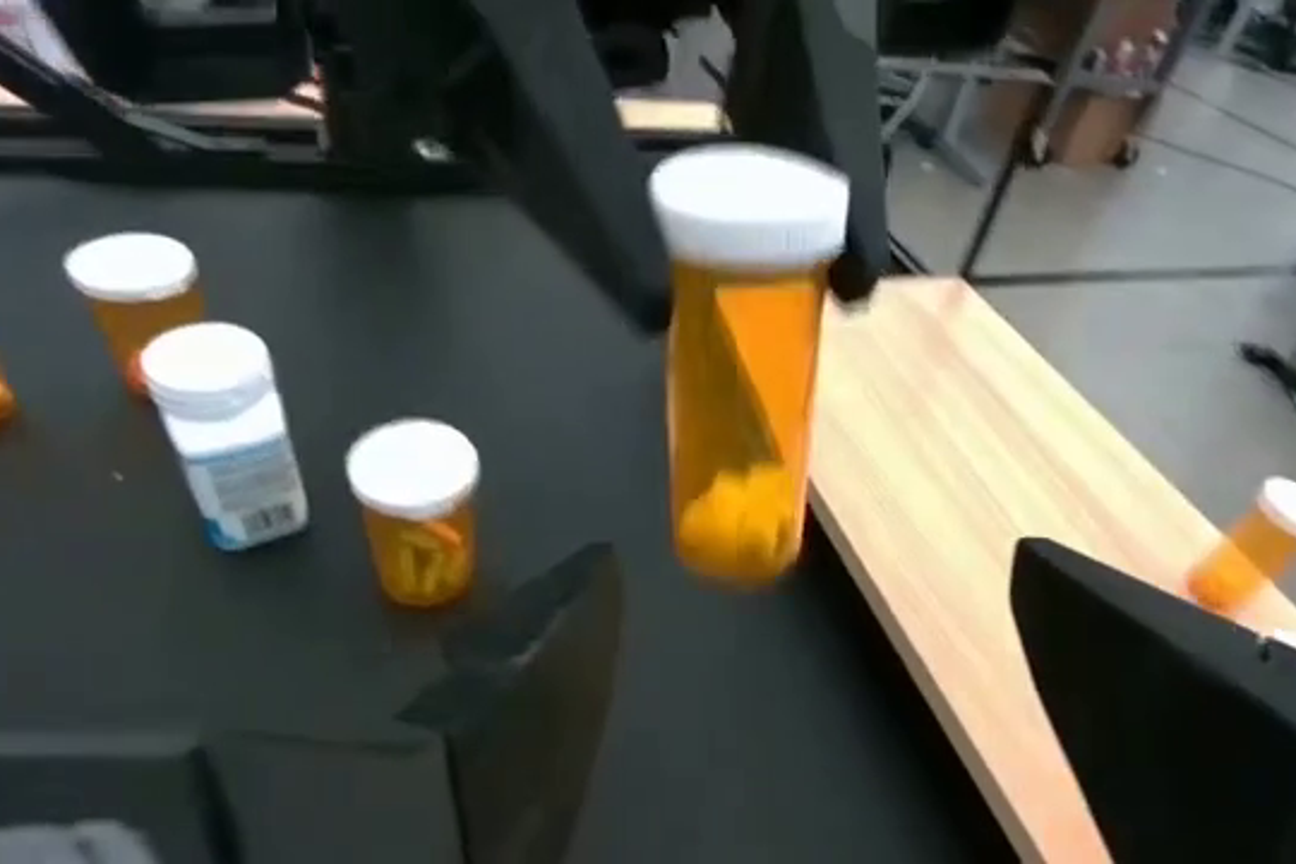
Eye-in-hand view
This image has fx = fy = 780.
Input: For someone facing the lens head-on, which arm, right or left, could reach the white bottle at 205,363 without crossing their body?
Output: right
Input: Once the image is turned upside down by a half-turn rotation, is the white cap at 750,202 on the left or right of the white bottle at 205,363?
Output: left
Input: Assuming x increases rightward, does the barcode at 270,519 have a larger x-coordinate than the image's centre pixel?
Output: no
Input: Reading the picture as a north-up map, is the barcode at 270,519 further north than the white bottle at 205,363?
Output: no
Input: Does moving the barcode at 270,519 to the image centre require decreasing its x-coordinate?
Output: no
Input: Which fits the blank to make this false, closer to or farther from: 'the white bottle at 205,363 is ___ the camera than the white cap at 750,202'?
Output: closer to
